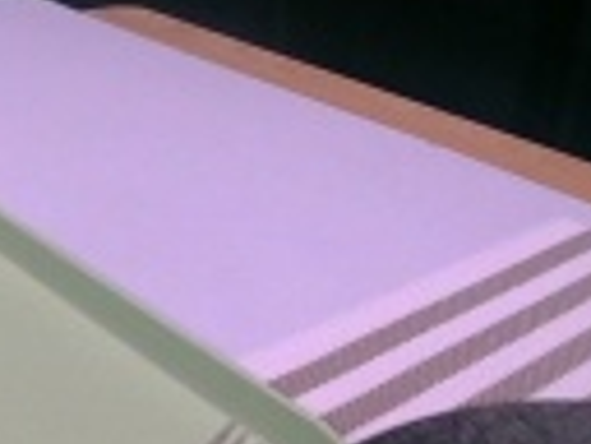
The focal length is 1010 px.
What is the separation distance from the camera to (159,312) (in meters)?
0.35

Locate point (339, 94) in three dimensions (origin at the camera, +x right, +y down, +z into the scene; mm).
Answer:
(26, -81, 660)

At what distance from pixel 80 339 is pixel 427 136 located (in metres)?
0.32

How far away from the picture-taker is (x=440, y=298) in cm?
38.0

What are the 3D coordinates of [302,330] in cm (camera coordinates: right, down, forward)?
(0.2, 3.8, 35.1)

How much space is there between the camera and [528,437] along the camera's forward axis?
0.27 metres

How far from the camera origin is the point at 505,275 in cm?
40.1

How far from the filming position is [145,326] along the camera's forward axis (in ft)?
1.05

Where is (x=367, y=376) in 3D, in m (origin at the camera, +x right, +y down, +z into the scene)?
(0.022, 0.050, 0.325)

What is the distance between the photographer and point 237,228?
16.54 inches

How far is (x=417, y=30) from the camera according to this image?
1969 millimetres

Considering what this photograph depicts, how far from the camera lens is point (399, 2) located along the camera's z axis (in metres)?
1.96

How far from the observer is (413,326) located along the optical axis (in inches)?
14.14
